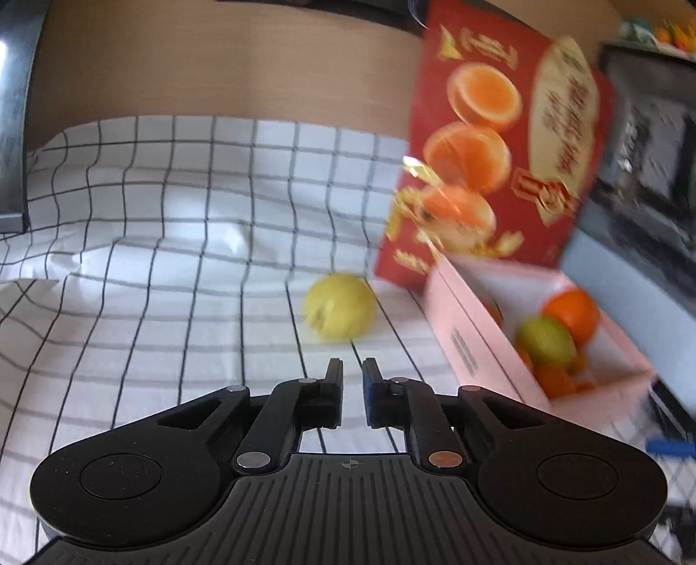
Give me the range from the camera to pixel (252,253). approx. 30.7 cm
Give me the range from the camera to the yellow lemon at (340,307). approx. 26.1 cm
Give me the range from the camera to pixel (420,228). approx. 34.4 cm
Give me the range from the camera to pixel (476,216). approx. 31.9 cm
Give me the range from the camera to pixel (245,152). approx. 32.9 cm
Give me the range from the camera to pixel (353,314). approx. 26.3 cm
